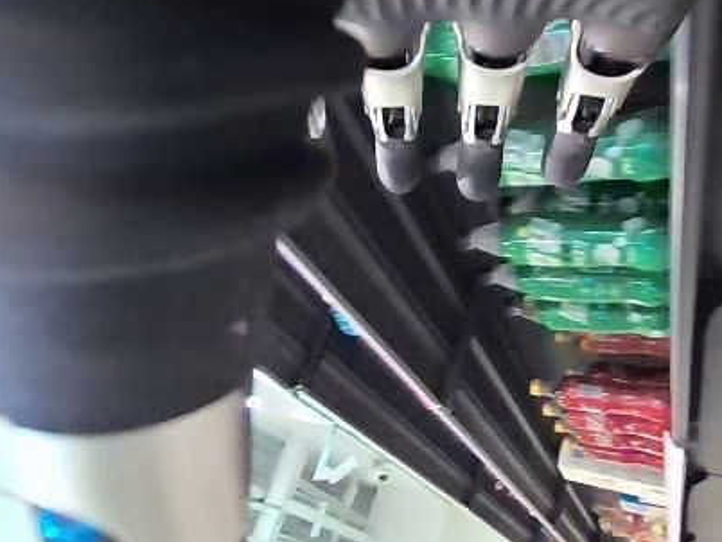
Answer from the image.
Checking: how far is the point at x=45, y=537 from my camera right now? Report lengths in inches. Around 3.7 in.
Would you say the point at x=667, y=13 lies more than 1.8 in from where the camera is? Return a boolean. true
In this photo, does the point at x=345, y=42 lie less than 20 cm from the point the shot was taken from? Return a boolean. true
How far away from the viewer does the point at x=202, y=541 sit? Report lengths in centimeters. I'd say 10.2 cm.
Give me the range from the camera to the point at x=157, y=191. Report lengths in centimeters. I'd estimate 6.7 cm.
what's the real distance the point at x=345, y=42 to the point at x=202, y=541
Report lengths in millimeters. Approximately 91 mm.
